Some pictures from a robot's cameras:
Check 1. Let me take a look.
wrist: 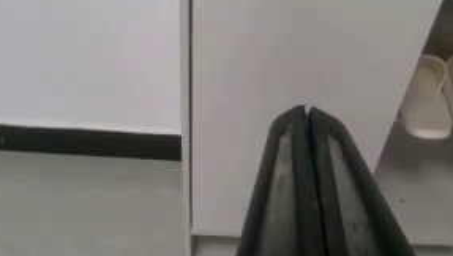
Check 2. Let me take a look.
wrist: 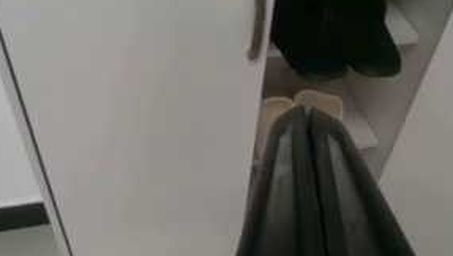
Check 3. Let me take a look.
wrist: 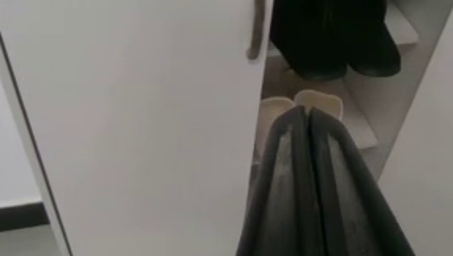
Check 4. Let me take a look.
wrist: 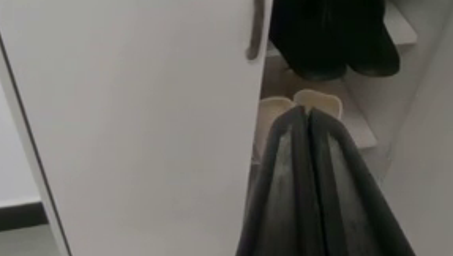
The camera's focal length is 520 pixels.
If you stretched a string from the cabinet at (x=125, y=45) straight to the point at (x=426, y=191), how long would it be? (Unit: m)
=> 0.468 meters
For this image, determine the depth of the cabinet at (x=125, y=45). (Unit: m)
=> 0.457 meters
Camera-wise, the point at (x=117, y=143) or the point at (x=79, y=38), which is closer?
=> the point at (x=79, y=38)
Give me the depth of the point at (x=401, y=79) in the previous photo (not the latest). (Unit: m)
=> 0.690 meters
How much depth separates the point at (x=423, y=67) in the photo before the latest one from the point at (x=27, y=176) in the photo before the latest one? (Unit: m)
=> 0.293 meters
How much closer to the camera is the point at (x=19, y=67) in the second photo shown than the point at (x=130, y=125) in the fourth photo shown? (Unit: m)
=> 0.080 meters
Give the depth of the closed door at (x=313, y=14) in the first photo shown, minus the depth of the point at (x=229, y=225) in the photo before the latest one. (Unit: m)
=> -0.223 meters
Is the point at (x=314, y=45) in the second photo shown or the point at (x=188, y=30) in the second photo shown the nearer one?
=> the point at (x=188, y=30) in the second photo shown
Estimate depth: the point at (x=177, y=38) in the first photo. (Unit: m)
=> 0.825 meters
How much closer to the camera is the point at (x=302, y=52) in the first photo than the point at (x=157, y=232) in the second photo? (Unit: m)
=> 0.165 meters
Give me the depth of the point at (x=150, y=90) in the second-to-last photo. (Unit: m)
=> 0.500 meters
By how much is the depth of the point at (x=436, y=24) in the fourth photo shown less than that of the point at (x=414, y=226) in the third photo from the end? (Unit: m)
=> 0.160 meters
